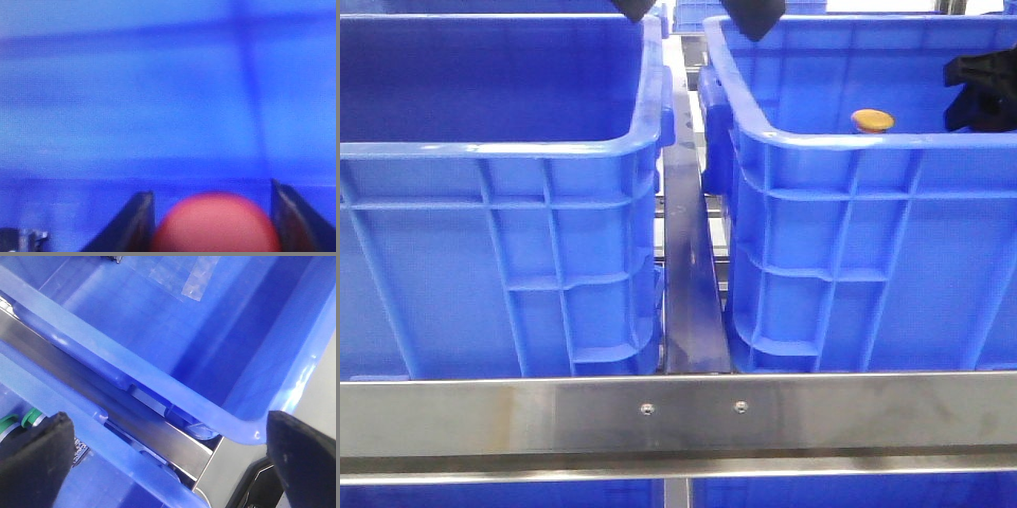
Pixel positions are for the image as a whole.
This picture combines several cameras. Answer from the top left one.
- how far the red button at (216,249) from gripper fingers
- 0.02 metres
